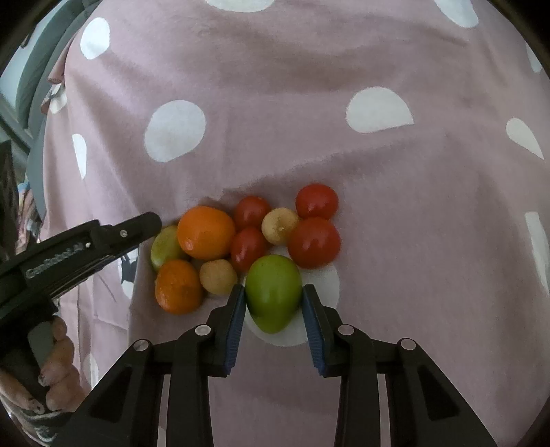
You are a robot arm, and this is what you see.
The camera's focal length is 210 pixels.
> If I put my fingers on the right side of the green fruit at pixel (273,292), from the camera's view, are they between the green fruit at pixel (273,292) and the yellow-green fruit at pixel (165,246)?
No.
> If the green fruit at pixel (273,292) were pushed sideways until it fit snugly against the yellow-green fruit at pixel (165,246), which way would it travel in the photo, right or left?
Left.
